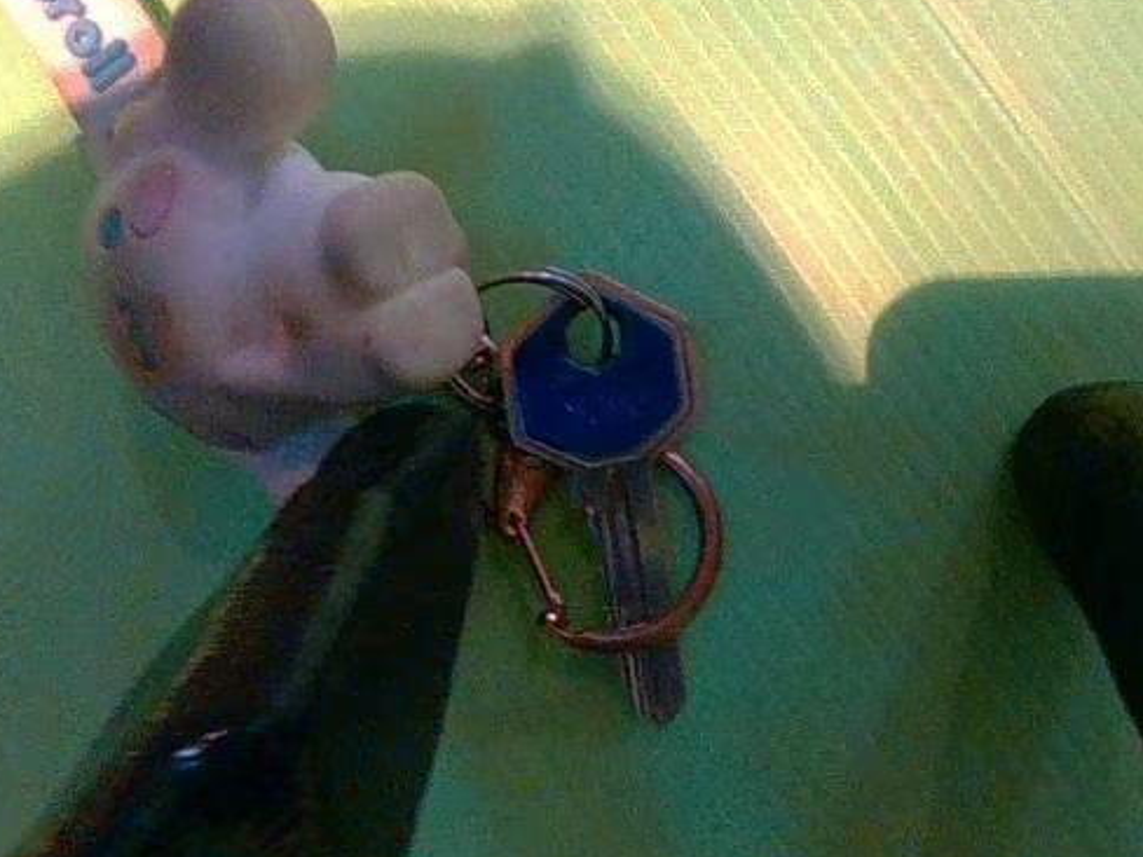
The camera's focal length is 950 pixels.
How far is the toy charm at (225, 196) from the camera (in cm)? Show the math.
Actual size ≈ 3.6 cm
Endpoints: (150, 82), (364, 406)
Size in pixels = √((364 - 150)² + (406 - 82)²) = 388 px
Distance from the camera = focal length × actual size / size in pixels = 950 × 3.6 / 388 = 8.8 cm
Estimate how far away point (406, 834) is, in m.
0.075
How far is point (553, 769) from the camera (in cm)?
10.5
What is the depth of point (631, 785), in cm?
10.4
